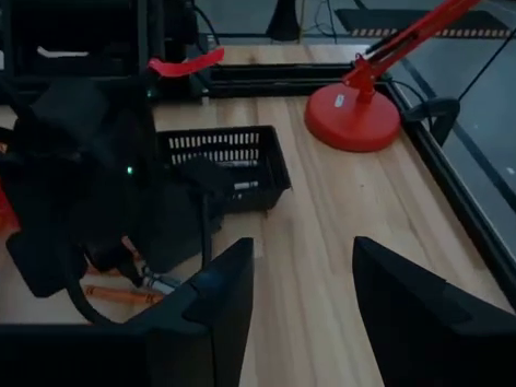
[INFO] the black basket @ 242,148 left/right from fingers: Left 0.05 m.
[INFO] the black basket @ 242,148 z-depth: 0.48 m.
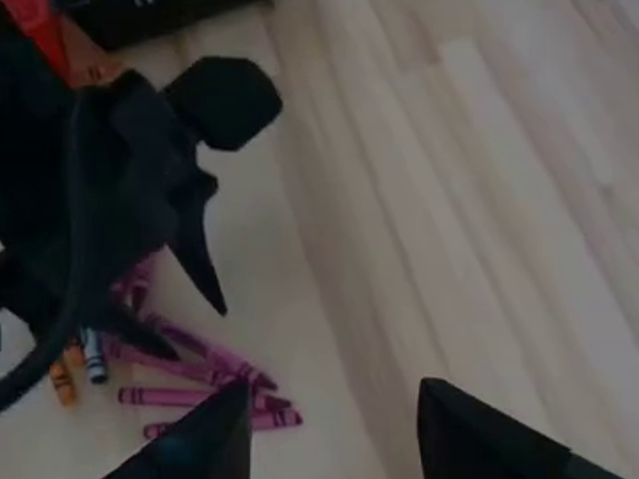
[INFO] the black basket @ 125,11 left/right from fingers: Left 0.11 m.
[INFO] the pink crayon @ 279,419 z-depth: 0.29 m.
